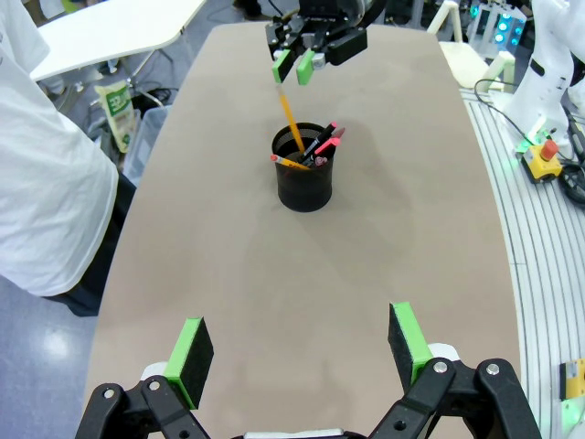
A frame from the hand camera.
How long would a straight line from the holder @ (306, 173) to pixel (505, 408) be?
36 centimeters
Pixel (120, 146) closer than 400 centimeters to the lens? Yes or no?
Yes
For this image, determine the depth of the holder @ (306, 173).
41 centimeters
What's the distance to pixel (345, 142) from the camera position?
55 centimeters
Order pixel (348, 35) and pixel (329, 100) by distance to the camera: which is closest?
Pixel (348, 35)
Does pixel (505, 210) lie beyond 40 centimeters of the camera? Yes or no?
Yes
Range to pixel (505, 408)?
7 centimeters
